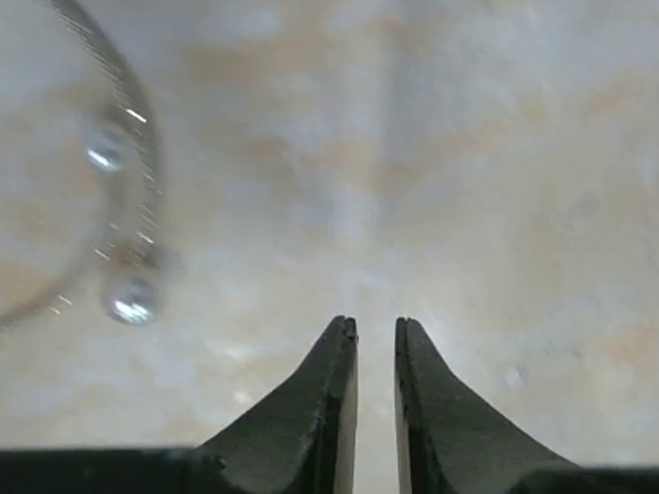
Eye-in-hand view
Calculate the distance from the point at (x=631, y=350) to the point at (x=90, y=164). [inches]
7

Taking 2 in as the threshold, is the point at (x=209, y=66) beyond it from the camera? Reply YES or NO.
YES.

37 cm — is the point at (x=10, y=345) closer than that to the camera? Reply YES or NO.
YES.

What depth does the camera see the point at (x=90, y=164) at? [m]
0.15

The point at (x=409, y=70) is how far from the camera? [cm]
15

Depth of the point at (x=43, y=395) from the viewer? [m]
0.20

